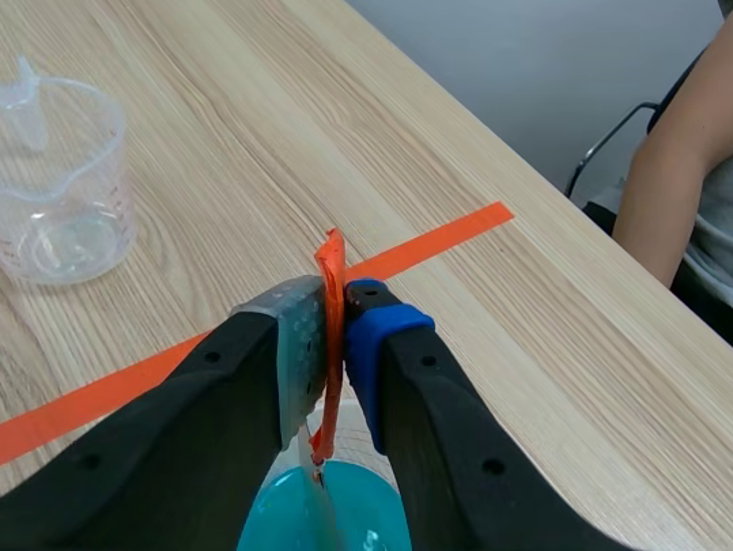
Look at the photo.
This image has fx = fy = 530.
Need depth of point (316, 45) from the camera. [centimetres] A rough figure will do. -> 52 centimeters
For point (34, 214) and point (537, 460), whose distance to the camera is larger? -> point (537, 460)
Ranking point (638, 336) and point (503, 191) by distance from the camera, which comes out farther? -> point (503, 191)
Tell me: point (552, 80) or point (687, 433), which is nearer the camera? -> point (687, 433)
For the log: distance between point (34, 214) and point (687, 433) (centimetres)? A rough figure will do. -> 40 centimeters
Please estimate how far point (638, 336) lies from point (537, 460). [centimetres] A rough figure will do. -> 14 centimeters
